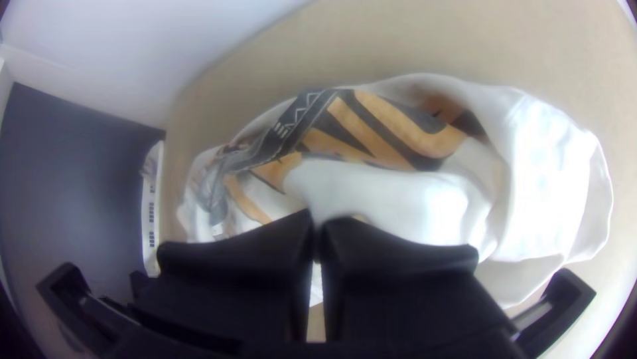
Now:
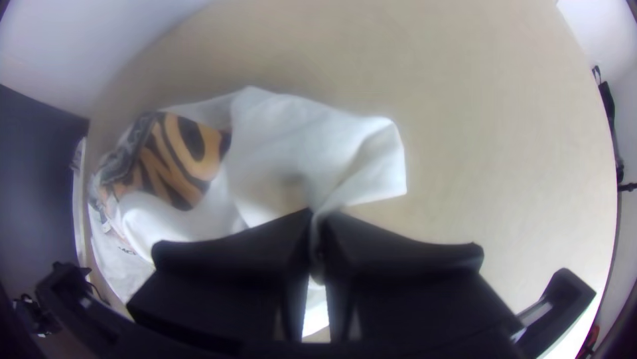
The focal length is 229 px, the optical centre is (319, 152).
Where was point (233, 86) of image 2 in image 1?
[415, 64]
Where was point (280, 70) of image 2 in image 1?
[465, 51]
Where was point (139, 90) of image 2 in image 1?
[253, 79]
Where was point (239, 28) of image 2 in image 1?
[395, 12]
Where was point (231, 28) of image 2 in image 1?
[384, 12]
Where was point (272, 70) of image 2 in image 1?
[456, 50]
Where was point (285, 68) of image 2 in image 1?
[470, 50]
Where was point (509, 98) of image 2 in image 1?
out of view
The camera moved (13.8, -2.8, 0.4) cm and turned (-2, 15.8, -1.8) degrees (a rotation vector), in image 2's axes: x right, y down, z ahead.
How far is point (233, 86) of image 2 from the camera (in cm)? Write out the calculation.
Same point in image 1: (415, 64)
Lens distortion: too large to triangulate
Estimated depth ~ 22.9 cm
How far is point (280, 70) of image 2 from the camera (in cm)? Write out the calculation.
Same point in image 1: (465, 51)
Lens distortion: too large to triangulate
Estimated depth ~ 21.1 cm
